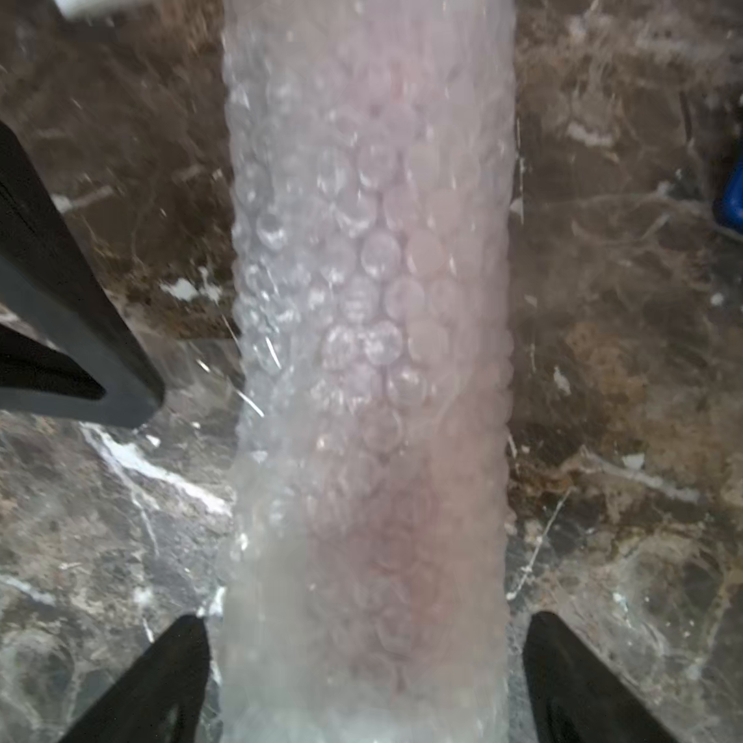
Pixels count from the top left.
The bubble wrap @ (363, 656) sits 11 cm from the camera.
